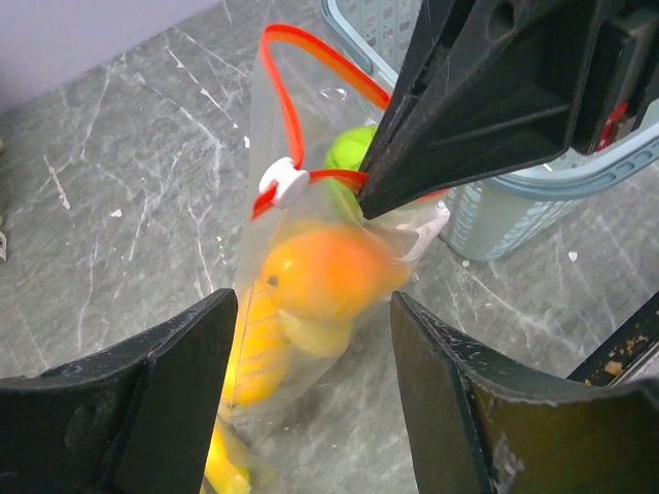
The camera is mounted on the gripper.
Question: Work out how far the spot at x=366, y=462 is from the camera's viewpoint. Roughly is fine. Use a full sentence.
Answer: The z-distance from the camera to the spot at x=366, y=462 is 0.34m.

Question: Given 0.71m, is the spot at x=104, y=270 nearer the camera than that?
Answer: Yes

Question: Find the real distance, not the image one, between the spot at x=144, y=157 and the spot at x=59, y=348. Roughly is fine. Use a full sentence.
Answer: Measured point to point, the spot at x=144, y=157 and the spot at x=59, y=348 are 0.24m apart.

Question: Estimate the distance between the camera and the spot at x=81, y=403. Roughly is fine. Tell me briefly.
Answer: From the lens, the spot at x=81, y=403 is about 0.06m away.

